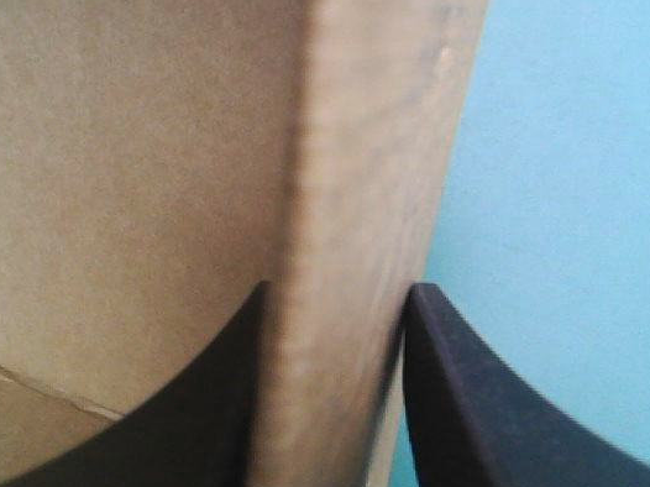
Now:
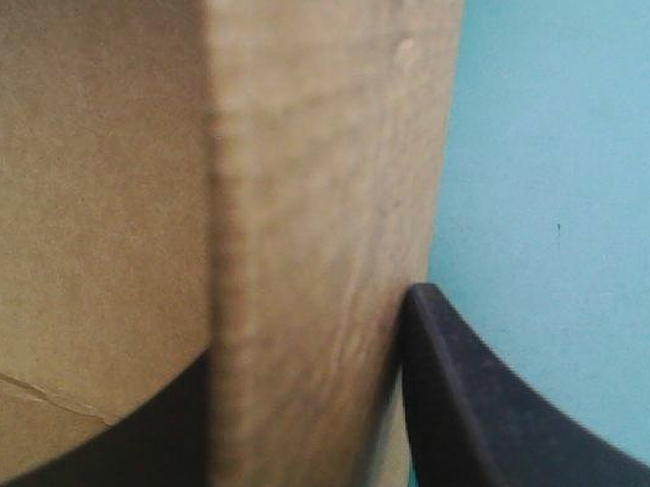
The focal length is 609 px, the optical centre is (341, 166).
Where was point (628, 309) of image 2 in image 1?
[529, 92]
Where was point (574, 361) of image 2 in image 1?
[466, 158]
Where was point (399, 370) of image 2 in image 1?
moved
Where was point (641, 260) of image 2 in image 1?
[547, 31]
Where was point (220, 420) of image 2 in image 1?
on the gripper
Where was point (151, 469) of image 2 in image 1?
on the gripper
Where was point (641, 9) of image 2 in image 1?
out of view
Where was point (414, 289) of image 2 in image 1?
on the gripper
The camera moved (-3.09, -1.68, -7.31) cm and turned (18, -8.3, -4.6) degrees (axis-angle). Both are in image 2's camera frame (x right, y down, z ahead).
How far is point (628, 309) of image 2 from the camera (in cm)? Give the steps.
Match in image 1: (529, 92)
Lens distortion: small
Corrected for the turn = (529, 92) rotated by (-18, 8.3, 4.6) degrees = (633, 307)
Parallax in x = 633 - 628 = 5 px, too small to triangulate
Depth ~ 32.4 cm
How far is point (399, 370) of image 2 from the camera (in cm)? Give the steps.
Match in image 1: it moved, so can't triangulate
Depth ~ 12.4 cm
